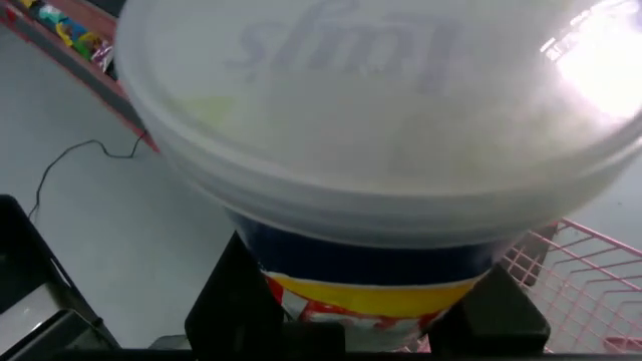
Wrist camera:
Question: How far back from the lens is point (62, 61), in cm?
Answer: approximately 172.5 centimetres

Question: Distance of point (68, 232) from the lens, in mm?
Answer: approximately 1386 millimetres

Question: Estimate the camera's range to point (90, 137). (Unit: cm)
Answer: approximately 157.1 centimetres

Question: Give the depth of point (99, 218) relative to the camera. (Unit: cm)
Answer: approximately 139.2 centimetres

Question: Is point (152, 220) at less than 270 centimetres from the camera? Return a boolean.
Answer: true

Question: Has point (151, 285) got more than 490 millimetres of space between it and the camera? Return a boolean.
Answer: true

